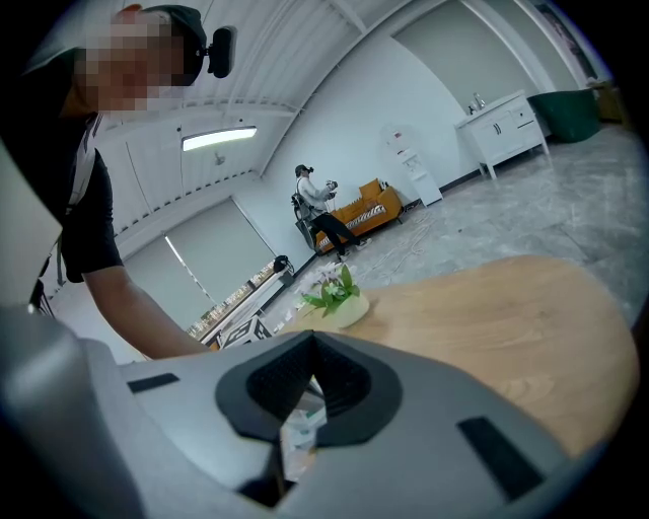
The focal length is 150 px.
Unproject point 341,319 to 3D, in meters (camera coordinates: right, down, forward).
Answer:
(0.067, 0.177, 0.429)

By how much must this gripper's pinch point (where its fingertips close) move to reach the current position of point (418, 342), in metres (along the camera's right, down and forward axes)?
(0.202, 0.108, 0.140)

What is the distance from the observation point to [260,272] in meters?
3.433

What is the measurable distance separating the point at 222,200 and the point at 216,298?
223.2cm

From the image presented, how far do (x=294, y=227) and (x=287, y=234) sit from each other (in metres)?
0.312

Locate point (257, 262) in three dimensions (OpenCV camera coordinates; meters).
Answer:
(-1.425, 0.057, 3.422)

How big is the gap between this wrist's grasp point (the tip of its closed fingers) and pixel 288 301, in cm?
270.9

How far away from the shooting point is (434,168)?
1.808 m

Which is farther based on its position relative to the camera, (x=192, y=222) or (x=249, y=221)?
(x=249, y=221)

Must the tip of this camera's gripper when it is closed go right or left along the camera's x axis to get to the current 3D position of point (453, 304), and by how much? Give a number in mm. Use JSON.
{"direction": "right", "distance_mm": 291}

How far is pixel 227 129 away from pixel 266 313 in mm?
3173

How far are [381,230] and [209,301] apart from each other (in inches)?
138.00

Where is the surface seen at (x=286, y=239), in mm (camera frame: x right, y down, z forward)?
(-815, -507, 3844)

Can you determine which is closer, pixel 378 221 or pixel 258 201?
pixel 378 221

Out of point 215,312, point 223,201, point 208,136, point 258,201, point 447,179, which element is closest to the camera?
point 208,136

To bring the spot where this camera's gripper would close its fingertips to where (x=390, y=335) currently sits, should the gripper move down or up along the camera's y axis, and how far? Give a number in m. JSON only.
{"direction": "down", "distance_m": 0.118}

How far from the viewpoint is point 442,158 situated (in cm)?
165.5

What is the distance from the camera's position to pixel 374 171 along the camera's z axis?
2.373 meters

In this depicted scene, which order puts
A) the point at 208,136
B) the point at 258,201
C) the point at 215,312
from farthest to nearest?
the point at 258,201
the point at 215,312
the point at 208,136

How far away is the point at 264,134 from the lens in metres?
2.543

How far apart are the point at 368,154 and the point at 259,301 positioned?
139.80 inches

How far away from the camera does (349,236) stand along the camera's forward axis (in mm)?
2396

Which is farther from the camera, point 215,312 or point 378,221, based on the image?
point 215,312

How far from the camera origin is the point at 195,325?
2352 mm

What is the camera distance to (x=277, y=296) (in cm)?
333.9

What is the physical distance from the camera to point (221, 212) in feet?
10.263

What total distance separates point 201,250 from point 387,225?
3.639 meters
